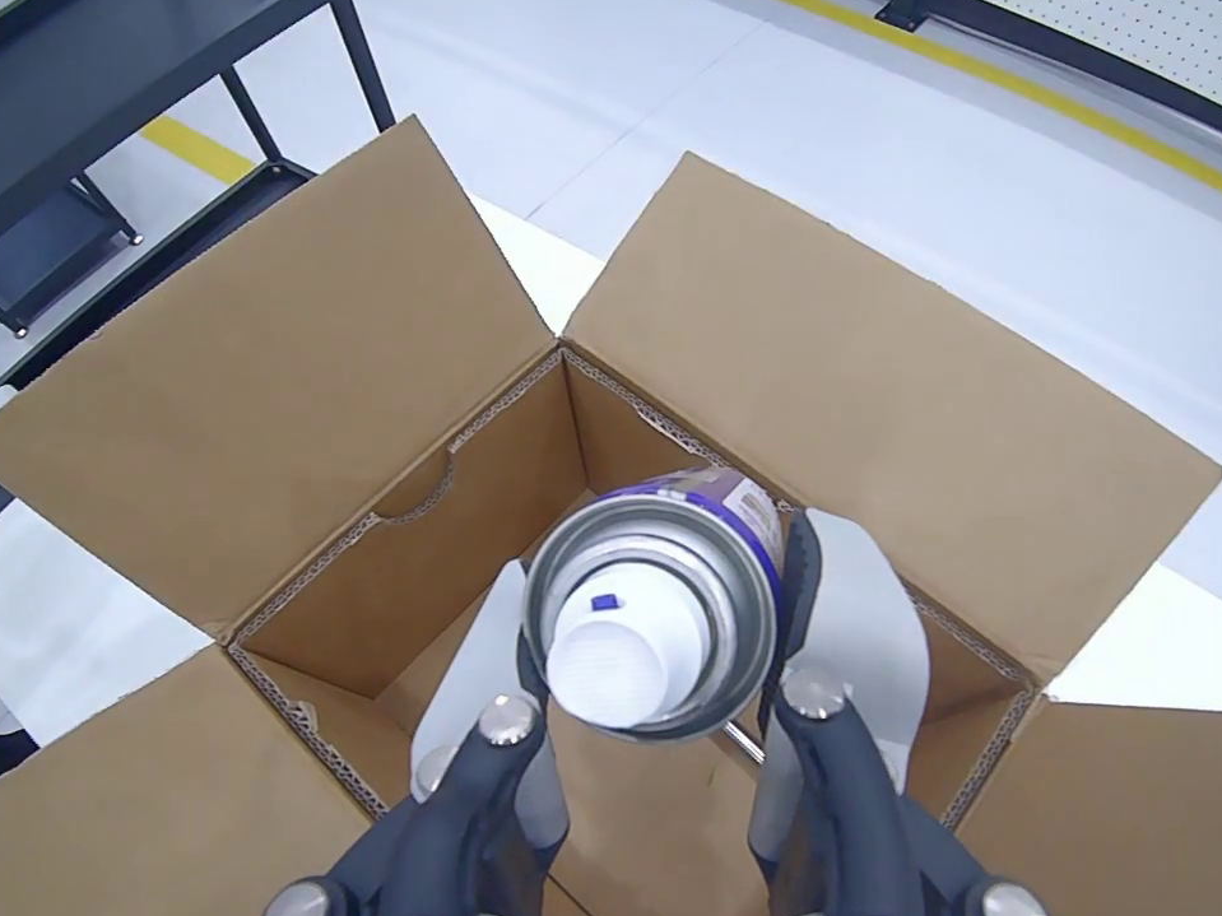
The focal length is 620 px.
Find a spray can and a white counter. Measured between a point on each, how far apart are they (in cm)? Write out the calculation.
Spray can: pixel (649, 577), depth ≈ 9.3 cm
White counter: pixel (1217, 652), depth ≈ 44.0 cm
Offset in the image plane ≈ 41.5 cm
Depth offset = 44.0 − 9.3 = 34.7 cm
Straight-line distance = √(offset in the image plane² + depth offset²) = √(41.5² + 34.7²) = 54.1 cm
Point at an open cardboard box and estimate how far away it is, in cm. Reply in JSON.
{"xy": [904, 371], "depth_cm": 29.6}
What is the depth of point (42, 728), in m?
0.40
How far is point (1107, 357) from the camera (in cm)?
130.9
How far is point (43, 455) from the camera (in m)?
0.22
